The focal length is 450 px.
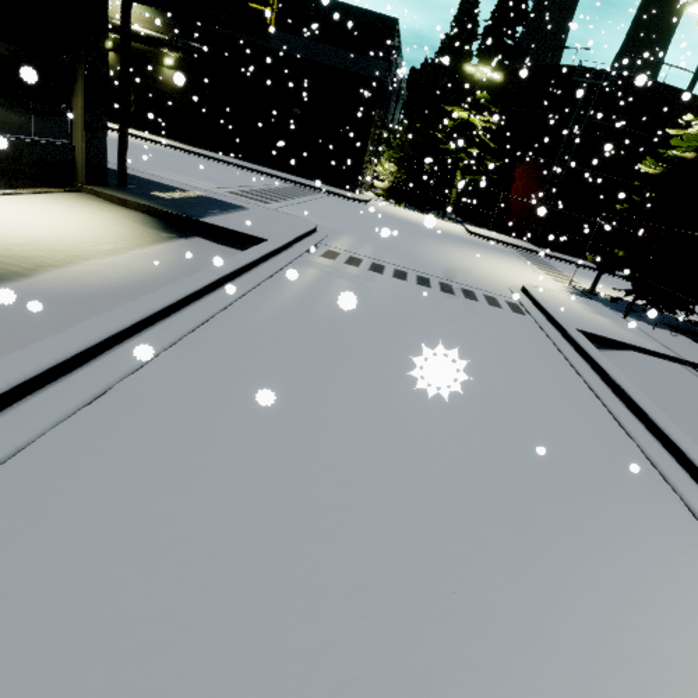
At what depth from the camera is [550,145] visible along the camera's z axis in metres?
34.2

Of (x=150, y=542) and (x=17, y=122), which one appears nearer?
(x=150, y=542)

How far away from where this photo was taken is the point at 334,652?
2581mm

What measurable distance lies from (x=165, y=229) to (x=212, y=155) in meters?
23.3

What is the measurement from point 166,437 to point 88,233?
663 cm

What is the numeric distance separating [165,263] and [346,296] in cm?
673

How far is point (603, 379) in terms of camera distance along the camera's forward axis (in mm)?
8446

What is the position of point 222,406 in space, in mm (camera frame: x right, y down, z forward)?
(-1307, 617, 4688)

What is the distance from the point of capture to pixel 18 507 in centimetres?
302

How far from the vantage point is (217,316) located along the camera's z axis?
689cm

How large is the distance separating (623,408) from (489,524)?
481 centimetres

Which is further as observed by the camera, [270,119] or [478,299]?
[270,119]

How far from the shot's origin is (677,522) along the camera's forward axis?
15.4 ft

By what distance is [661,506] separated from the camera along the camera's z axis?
4956 millimetres

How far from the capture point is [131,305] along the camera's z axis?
5.77 m

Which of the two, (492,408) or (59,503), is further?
(492,408)

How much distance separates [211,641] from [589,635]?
2.65 meters

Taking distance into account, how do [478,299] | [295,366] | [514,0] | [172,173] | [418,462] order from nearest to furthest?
[418,462] < [295,366] < [478,299] < [172,173] < [514,0]

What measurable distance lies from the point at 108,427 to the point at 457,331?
699cm

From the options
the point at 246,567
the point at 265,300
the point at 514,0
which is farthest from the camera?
the point at 514,0

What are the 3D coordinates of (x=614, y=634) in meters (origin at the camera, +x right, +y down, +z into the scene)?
(2.00, 2.14, 3.15)

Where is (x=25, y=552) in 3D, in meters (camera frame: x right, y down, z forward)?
(-1.98, 1.25, 2.75)

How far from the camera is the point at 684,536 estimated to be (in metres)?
4.51
